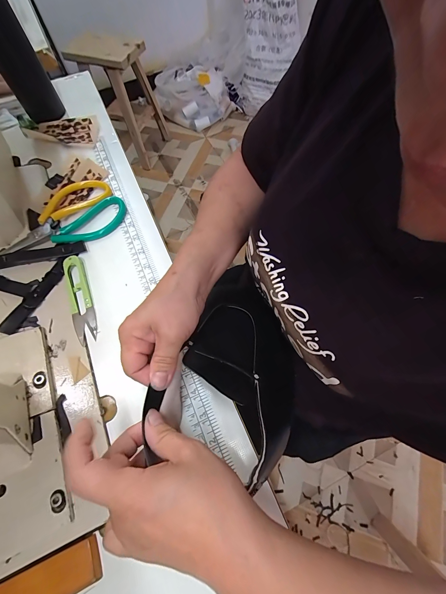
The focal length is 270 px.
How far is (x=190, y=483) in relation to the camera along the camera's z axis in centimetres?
16.2

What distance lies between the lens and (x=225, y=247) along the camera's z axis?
290 millimetres

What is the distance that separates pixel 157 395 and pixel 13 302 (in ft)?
0.746

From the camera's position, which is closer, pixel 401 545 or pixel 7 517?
pixel 7 517

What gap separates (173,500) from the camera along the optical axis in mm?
155

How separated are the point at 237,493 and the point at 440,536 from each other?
105.6cm

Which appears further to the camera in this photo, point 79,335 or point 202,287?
point 79,335

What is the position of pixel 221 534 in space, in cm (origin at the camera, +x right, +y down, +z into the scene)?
(-0.1, 13.4, 15.1)

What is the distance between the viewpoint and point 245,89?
1530 millimetres

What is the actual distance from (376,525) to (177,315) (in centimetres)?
102.2

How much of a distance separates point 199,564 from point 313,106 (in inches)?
12.35

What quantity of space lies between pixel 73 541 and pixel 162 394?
0.483 ft

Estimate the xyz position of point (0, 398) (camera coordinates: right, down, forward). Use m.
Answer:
(-0.195, 0.089, 0.236)

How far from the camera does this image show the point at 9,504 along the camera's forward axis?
9.18 inches

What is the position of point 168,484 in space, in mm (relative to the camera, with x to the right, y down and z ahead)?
(-32, 112, 161)

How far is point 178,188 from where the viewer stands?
1418mm

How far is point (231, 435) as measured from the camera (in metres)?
0.266

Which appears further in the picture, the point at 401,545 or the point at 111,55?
the point at 111,55

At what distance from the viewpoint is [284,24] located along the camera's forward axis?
1.298 m

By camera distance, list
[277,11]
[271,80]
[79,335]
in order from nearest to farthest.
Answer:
[79,335] < [277,11] < [271,80]

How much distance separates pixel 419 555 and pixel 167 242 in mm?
1338

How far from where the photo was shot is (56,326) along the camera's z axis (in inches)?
12.57

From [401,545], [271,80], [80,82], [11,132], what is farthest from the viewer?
[271,80]
